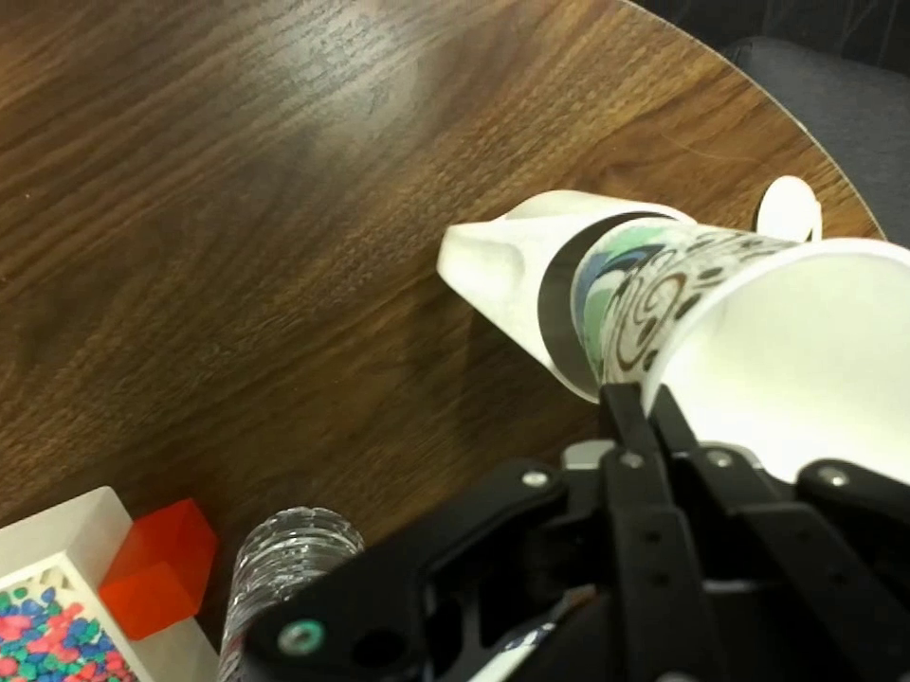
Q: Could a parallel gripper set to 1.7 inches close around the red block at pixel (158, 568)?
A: no
